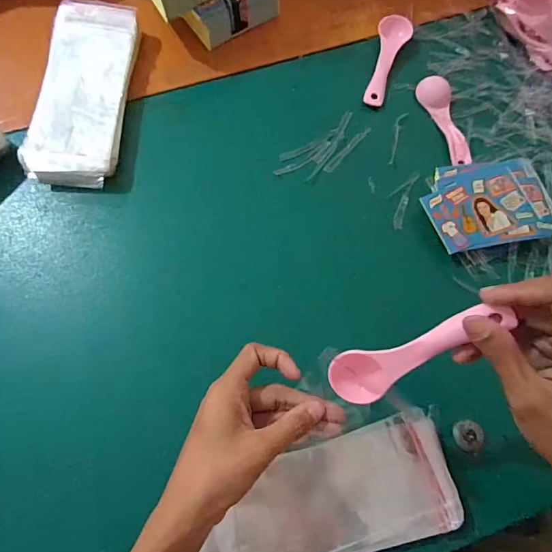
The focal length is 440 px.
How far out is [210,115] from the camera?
0.45 m

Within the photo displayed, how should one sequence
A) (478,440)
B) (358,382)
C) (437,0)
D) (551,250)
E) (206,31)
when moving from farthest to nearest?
(437,0), (206,31), (551,250), (478,440), (358,382)

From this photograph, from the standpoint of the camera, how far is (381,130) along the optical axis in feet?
1.51

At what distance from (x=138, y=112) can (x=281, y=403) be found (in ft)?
1.06

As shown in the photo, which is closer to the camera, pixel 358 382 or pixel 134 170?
pixel 358 382

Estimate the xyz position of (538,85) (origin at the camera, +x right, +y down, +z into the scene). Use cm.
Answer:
(27.9, -20.2, 48.1)

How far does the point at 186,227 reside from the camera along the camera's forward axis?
0.48 m

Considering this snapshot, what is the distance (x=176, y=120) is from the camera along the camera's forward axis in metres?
0.45

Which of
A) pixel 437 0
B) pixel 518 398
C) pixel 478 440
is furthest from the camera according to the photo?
pixel 437 0

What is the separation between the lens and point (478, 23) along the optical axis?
0.51 meters

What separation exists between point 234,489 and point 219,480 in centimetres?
1.2

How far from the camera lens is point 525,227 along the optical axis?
40.3 cm

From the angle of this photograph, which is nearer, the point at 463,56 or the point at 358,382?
the point at 358,382

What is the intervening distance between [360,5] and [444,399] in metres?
0.43

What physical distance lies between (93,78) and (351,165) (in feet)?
0.89

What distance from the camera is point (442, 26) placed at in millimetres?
501

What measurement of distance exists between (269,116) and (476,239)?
23.3 cm

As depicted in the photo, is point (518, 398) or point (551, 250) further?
point (551, 250)

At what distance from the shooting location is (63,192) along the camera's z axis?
427 millimetres

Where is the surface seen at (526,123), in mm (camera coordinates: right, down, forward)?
(260, -158, 468)

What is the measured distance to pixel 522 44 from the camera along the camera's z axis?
1.620 ft

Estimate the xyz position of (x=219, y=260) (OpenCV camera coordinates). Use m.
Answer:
(-0.064, -0.017, 0.494)

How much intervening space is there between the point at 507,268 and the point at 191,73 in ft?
1.22
